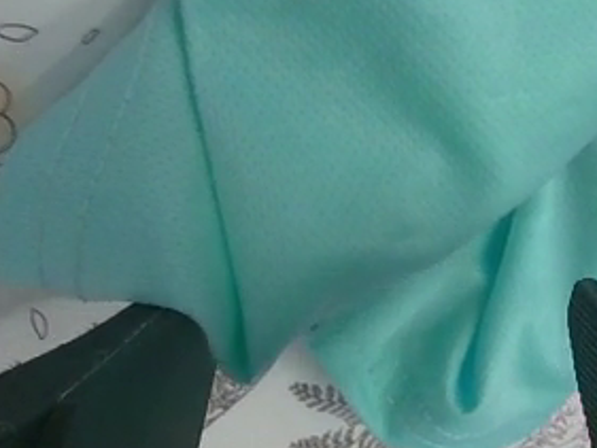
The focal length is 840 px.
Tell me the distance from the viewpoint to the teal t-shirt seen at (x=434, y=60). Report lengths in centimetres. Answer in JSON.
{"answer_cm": 12.5}
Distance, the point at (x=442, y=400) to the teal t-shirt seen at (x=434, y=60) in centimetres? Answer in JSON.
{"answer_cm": 8.9}
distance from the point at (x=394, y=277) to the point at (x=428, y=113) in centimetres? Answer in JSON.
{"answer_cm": 3.2}
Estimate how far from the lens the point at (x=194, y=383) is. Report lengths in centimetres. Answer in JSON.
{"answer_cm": 13.9}
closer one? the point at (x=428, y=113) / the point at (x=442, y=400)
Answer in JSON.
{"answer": "point at (x=428, y=113)"}
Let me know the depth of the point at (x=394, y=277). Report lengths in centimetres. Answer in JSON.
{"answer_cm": 14.8}
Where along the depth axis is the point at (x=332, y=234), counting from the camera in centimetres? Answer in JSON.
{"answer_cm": 13.6}
